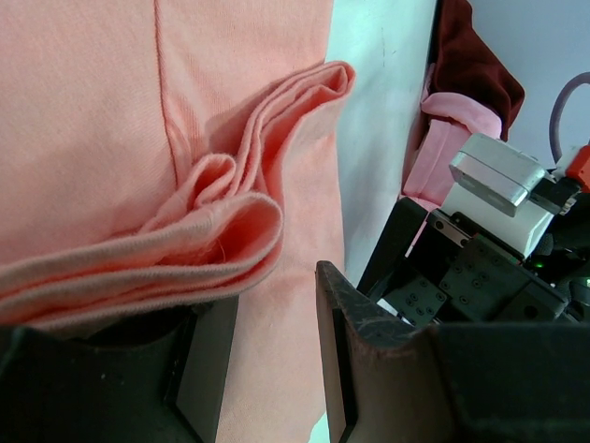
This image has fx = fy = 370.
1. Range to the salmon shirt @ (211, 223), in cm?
Somewhere near 9.7 centimetres.
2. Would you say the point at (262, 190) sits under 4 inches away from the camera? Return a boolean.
False
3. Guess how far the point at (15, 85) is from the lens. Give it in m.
0.066 metres from the camera.
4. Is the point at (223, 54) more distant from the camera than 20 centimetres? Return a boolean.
False
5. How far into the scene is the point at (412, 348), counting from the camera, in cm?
About 4.1 centimetres from the camera.
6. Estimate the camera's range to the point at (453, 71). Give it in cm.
Depth: 48.7 centimetres.
